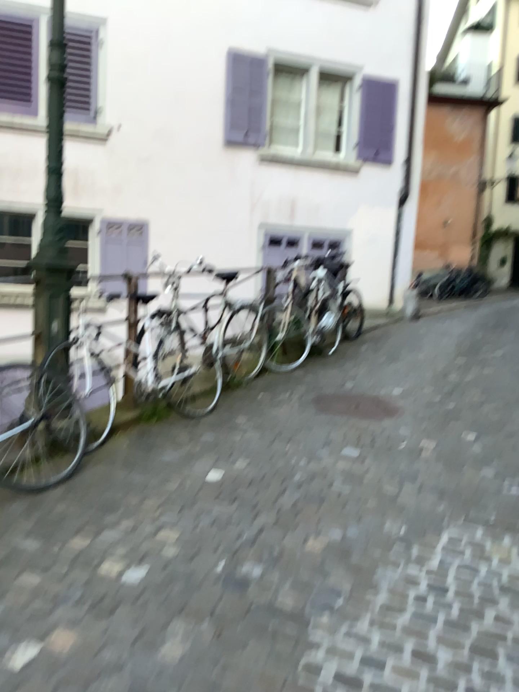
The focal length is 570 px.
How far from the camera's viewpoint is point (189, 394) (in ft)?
14.3

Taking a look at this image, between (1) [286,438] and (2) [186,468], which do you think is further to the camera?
(1) [286,438]

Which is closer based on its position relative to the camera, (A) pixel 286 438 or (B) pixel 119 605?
(B) pixel 119 605

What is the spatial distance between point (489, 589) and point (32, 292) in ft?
8.94

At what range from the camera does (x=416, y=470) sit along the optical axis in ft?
10.6

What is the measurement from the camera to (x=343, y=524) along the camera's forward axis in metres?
2.60

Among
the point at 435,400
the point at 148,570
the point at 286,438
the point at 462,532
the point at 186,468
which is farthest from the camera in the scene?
the point at 435,400

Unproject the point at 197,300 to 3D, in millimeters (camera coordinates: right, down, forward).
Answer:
(-469, -294, 4367)

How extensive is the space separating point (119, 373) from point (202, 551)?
1.66 metres

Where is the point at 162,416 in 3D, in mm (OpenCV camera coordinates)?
(-664, 537, 3924)

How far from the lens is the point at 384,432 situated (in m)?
3.83

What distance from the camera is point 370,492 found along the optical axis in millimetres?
2941

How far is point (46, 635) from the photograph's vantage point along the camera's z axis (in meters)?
1.81

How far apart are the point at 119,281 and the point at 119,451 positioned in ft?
4.05

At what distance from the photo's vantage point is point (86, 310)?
336 cm

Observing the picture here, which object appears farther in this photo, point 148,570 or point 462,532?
point 462,532

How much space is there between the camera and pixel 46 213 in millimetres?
3283

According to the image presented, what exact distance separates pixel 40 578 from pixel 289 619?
93cm

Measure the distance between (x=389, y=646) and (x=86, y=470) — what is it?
179 centimetres

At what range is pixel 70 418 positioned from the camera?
3.27 meters

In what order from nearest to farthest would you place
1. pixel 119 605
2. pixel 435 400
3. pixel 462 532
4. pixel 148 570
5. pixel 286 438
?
1. pixel 119 605
2. pixel 148 570
3. pixel 462 532
4. pixel 286 438
5. pixel 435 400

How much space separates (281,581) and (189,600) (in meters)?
0.36

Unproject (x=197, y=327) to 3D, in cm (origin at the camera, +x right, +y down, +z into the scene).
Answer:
(-46, -8, 425)
